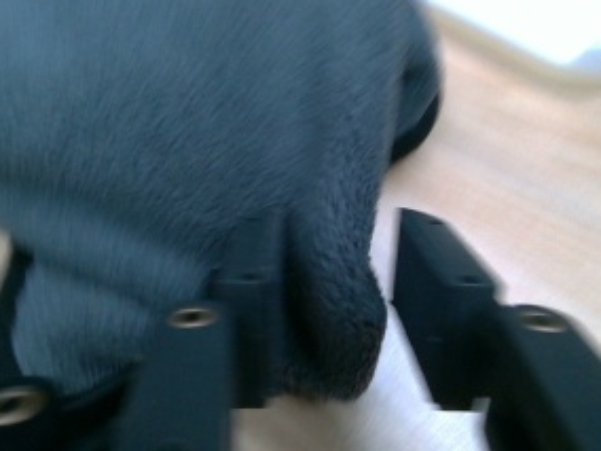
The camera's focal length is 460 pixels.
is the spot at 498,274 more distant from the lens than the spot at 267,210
Yep
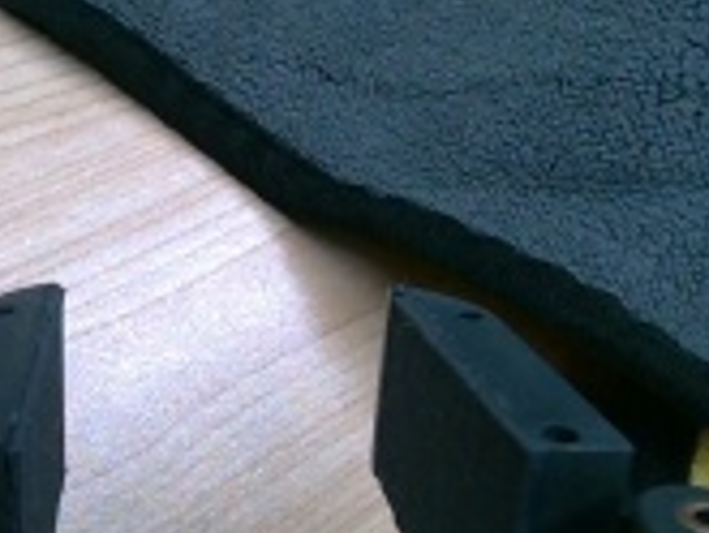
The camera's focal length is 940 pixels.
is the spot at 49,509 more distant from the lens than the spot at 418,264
Nope
